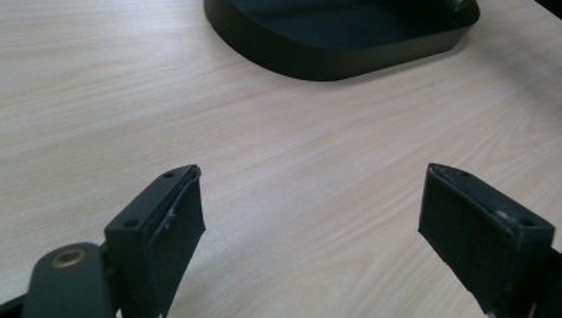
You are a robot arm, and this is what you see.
Q1. If I'm looking through this camera, how far away is the spot at (26, 145)?
(a) 290 millimetres
(b) 145 millimetres
(c) 577 millimetres
(d) 73 millimetres
A1. b

Q2. Let me know whether the spot at (303, 153) is farther from the camera than 100 millimetres.
(a) No
(b) Yes
A2. b

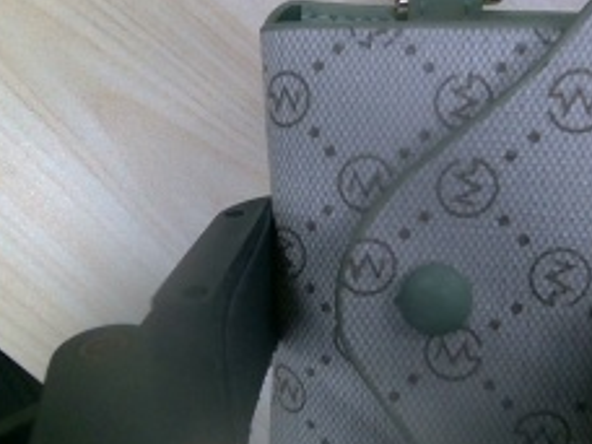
Q3. If I'm looking through this camera, how far away is the spot at (507, 141)?
(a) 461 millimetres
(b) 246 millimetres
(c) 132 millimetres
(d) 70 millimetres
A3. d

Q4. Let me know whether the spot at (538, 346) is farther from the camera than 50 millimetres.
(a) Yes
(b) No
A4. a

